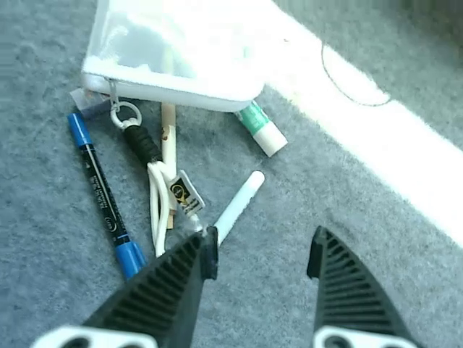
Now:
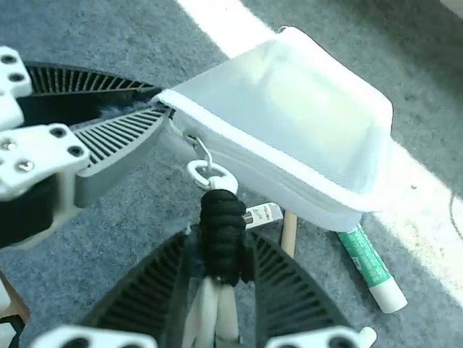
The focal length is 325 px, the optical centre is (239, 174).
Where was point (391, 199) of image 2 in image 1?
[266, 54]
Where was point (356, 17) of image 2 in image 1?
out of view
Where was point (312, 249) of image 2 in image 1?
[196, 112]
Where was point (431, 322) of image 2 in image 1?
[312, 159]
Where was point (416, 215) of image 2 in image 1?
[291, 67]
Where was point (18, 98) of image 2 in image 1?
out of view
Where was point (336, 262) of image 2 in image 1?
[221, 120]
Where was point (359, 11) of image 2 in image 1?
out of view
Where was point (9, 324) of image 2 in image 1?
out of view
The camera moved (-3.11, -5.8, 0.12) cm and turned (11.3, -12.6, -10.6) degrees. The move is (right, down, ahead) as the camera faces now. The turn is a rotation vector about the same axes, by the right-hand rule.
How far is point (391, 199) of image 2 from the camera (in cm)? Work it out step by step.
In image 1: (266, 54)
Lens distortion: small
Without the rotation = (266, 54) rotated by (-11.3, 12.6, 10.6) degrees = (353, 132)
Disparity in y = 132 - 199 = -67 px
Pixels from centre = 132 - 174 = -42 px
Depth = (focal length * move down - pixels from centre * move ahead) / disparity = (325 * (-5.8) - (-42) * 0.12) / (-67) = (-1885 - (-5.04)) / (-67) = -1879.96 / (-67) = 28.1 cm
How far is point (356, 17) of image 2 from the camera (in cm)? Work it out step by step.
In image 1: out of view, so can't triangulate
Estimated depth ≈ 35.6 cm
